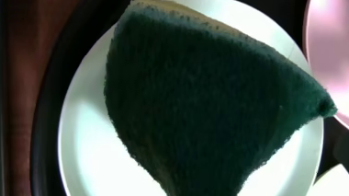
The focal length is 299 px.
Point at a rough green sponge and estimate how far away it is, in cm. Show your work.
Position in the image: (199, 103)
Endpoints: (115, 31), (256, 168)
Apparent size = sqrt((256 - 115)^2 + (168 - 31)^2) = 197 px
Physical size ≈ 5.3 cm
Distance = focal length * physical size / apparent size = 299 * 5.3 / 197 = 8.0 cm
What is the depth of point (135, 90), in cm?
7.8
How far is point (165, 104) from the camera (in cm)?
7.6
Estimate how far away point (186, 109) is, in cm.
7.6
